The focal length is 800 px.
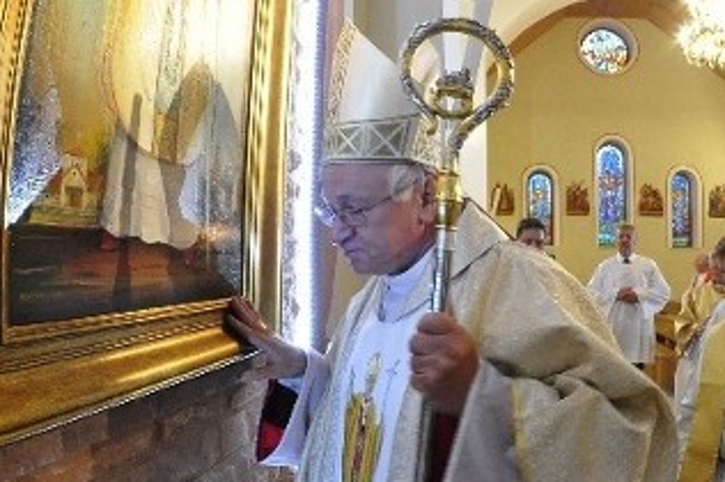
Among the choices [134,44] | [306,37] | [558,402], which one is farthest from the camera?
[306,37]

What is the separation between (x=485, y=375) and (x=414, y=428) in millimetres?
286

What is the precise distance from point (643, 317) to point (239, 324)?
8655mm

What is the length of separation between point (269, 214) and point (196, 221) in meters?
0.45

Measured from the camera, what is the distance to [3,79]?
1360 mm

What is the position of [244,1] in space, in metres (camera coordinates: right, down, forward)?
(-0.36, -0.74, 2.53)

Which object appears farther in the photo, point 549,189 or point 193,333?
point 549,189

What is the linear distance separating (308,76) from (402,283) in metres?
1.32

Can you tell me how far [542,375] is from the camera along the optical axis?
1.60 meters

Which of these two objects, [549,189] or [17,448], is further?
[549,189]

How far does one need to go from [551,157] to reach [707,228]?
4181 millimetres

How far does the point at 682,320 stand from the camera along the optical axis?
7.05 metres

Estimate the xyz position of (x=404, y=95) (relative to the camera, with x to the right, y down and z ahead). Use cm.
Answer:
(11, -35, 194)

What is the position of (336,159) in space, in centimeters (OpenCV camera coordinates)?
(-6, -19, 194)

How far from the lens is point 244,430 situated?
2639 millimetres

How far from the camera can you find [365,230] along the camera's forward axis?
188cm

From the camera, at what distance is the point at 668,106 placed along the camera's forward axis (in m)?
19.5

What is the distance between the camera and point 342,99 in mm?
2053

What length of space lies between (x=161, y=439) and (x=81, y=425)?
1.32ft

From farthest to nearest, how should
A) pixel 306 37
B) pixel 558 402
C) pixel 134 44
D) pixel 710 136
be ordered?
pixel 710 136, pixel 306 37, pixel 134 44, pixel 558 402

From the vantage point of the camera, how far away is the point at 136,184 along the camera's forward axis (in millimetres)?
1876

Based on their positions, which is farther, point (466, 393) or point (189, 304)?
point (189, 304)

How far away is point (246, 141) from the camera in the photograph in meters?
2.55
